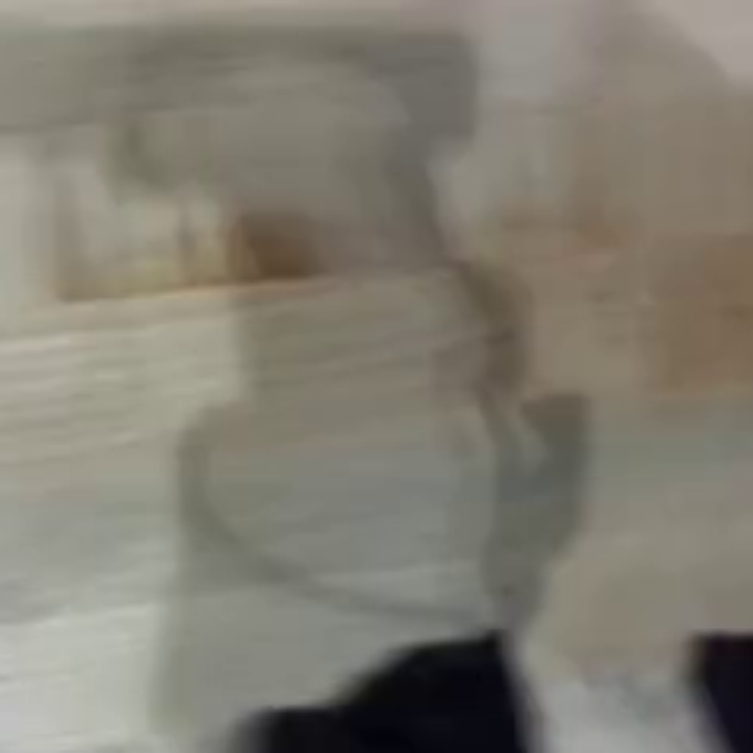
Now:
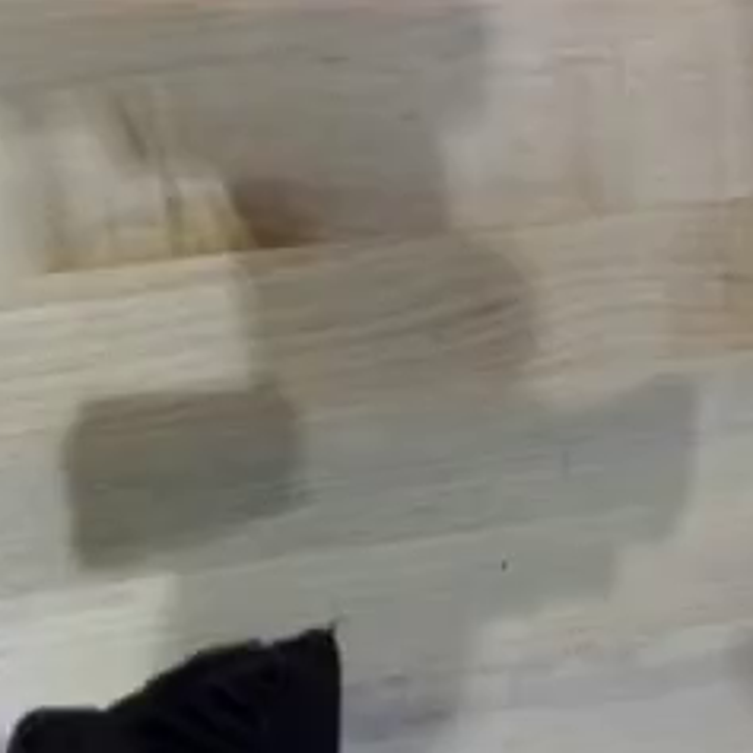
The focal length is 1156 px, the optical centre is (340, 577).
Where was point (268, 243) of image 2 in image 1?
[275, 275]
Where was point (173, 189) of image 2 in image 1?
[186, 222]
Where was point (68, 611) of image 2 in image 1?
[74, 637]
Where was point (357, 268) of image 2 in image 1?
[363, 300]
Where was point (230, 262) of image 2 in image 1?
[237, 293]
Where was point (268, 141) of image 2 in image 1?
[276, 176]
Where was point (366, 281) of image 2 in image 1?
[372, 313]
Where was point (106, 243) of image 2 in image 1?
[116, 274]
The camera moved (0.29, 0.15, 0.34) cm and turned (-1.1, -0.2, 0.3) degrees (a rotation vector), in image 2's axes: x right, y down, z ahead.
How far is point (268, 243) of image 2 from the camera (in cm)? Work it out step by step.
In image 1: (275, 275)
Lens distortion: small
Corrected for the turn = (275, 275) rotated by (1.1, 0.2, -0.3) degrees = (277, 252)
Shift in x = 277 − 268 = 9 px, too small to triangulate
Estimated depth ≈ 32.8 cm
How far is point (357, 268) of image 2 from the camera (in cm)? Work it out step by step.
In image 1: (363, 300)
Lens distortion: small
Corrected for the turn = (363, 300) rotated by (1.1, 0.2, -0.3) degrees = (366, 276)
Shift in x = 366 − 357 = 9 px, too small to triangulate
Estimated depth ≈ 33.4 cm
